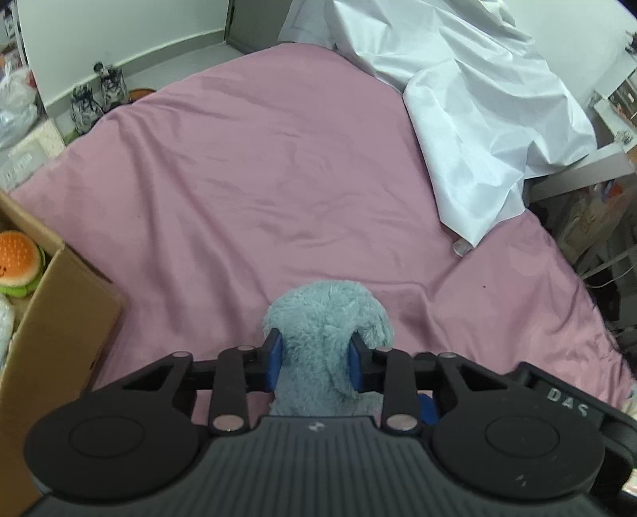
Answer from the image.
**Question:** How far off is the surface at <557, 270> from the surface at <120, 188>? Report lengths in centimeters. Answer in a sentence.
**Answer:** I get 51.3 cm.

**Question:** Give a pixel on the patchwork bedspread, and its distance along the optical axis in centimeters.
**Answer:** There isn't a patchwork bedspread in this view.

**Question:** What is the distance between the camera and the pink bedspread at <247, 191>? Report lengths in centimeters. Answer in a sentence.
**Answer:** Its depth is about 24.3 cm.

**Question:** At which pixel can you see the white sheet, and how far away, in centimeters?
**Answer:** <478, 119>, 39.4 cm

